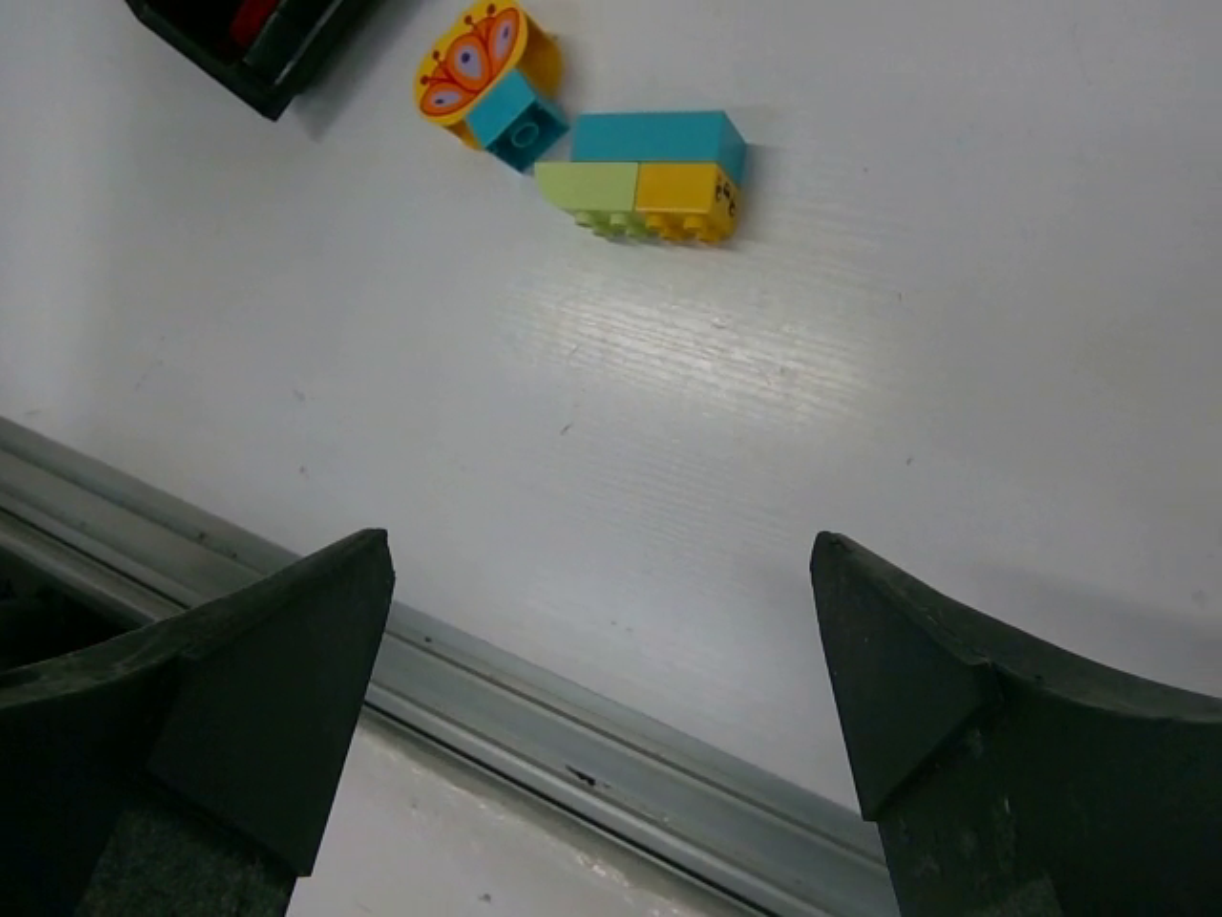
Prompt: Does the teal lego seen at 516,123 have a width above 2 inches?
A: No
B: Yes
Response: A

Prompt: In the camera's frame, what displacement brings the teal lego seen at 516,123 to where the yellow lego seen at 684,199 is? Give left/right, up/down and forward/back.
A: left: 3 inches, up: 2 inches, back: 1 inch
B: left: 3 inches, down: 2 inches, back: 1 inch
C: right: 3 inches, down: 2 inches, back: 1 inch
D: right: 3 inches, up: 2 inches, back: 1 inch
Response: C

